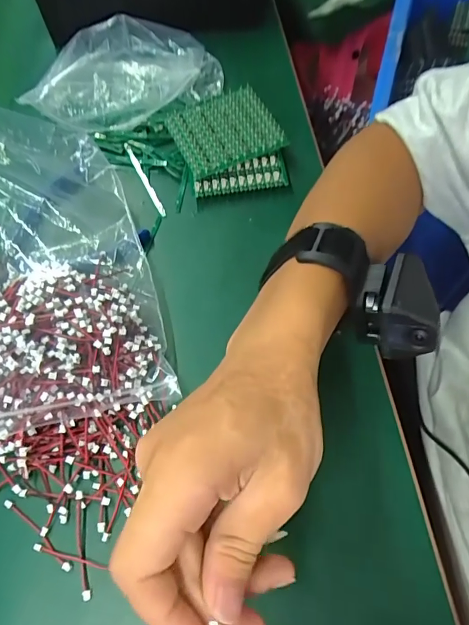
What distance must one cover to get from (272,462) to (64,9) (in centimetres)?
54.2

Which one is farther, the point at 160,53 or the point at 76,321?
the point at 160,53

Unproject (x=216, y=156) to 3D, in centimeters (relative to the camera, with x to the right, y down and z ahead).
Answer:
(-1.5, -13.3, 36.7)

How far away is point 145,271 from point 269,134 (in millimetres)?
165

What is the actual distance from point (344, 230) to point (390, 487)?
0.15 meters

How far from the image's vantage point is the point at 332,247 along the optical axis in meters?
0.23

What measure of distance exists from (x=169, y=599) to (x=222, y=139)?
0.34m

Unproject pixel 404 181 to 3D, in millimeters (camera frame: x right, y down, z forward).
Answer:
(127, -98, 319)

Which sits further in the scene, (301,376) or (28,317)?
(28,317)

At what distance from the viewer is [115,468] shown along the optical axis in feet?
0.90

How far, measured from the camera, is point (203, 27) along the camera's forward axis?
2.345ft

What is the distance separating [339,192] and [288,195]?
53mm

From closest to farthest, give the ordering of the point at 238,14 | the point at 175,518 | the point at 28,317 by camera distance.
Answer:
the point at 175,518, the point at 28,317, the point at 238,14

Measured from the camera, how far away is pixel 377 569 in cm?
23.6

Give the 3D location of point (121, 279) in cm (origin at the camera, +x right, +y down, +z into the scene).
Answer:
(-8.7, -2.6, 32.9)

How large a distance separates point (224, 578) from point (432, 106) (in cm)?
29.2

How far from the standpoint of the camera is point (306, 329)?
0.20 metres

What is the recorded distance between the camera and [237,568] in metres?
0.16

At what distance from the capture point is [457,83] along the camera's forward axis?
0.28 metres

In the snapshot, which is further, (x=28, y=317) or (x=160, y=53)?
(x=160, y=53)

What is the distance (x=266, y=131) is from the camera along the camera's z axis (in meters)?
0.37

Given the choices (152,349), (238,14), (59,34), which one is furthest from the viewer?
(238,14)

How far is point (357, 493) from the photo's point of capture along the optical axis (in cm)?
25.0
